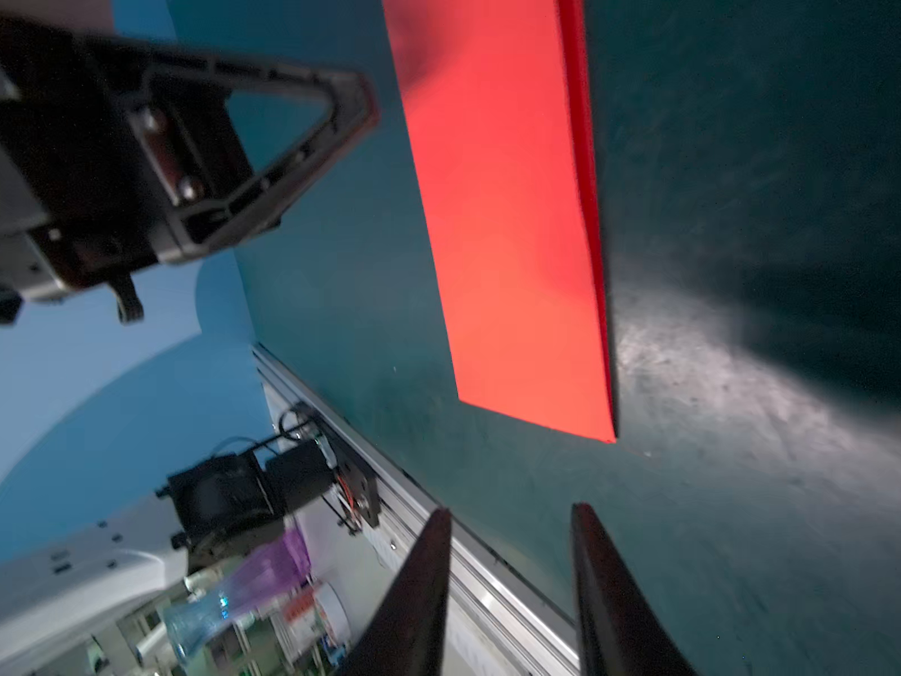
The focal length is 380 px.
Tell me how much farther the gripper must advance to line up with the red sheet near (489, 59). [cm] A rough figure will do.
12
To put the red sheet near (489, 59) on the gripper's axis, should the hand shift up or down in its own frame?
up
